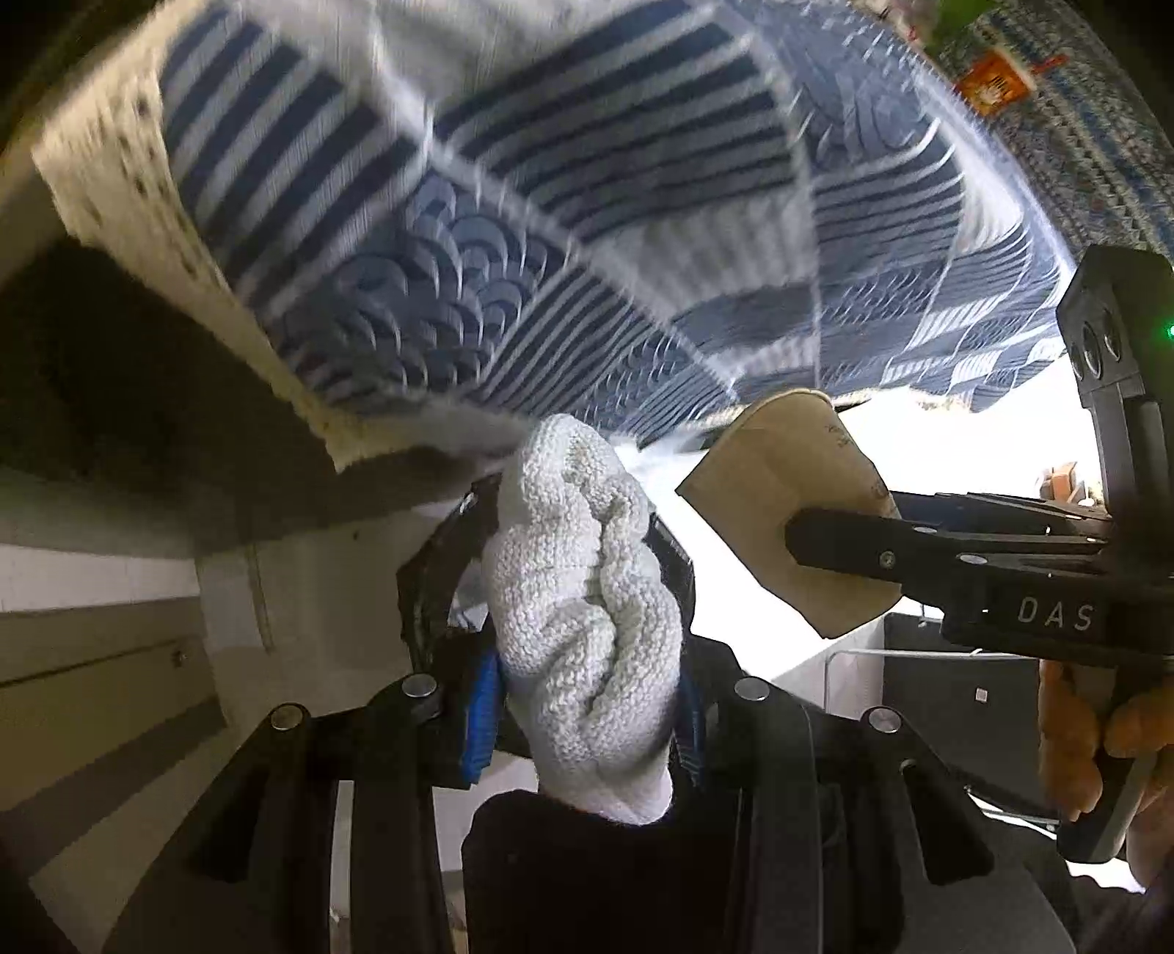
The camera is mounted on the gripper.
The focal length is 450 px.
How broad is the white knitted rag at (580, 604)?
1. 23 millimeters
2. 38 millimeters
2. 38 millimeters
